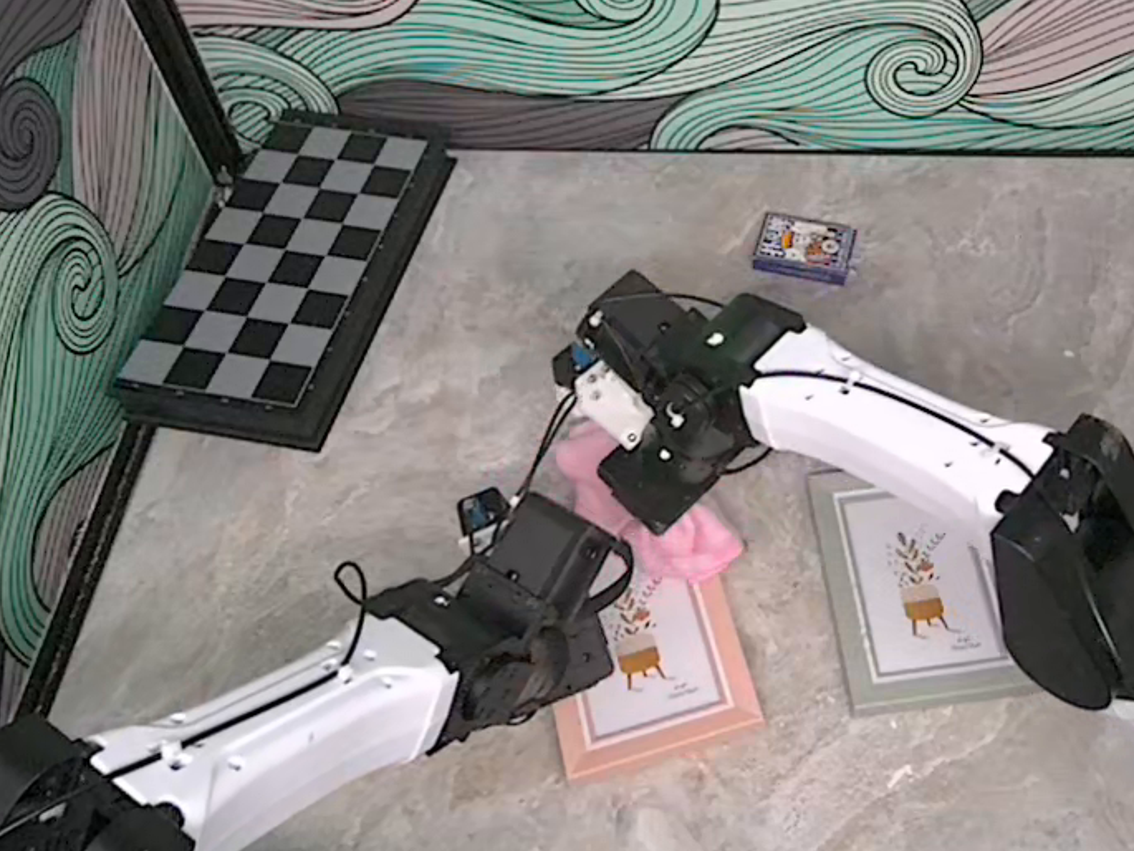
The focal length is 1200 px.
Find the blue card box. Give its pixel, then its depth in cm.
(788, 247), 113.9 cm
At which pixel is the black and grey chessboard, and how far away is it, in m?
(262, 335), 1.046 m
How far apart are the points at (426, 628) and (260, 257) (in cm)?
59.5
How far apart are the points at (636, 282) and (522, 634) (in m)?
0.235
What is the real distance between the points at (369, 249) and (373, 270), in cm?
2.3
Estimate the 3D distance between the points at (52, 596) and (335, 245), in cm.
36.6
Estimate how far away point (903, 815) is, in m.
0.831
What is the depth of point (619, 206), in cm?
120.9
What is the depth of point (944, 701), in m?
0.873
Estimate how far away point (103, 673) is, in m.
0.897
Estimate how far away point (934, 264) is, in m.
1.154
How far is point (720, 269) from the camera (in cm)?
115.7
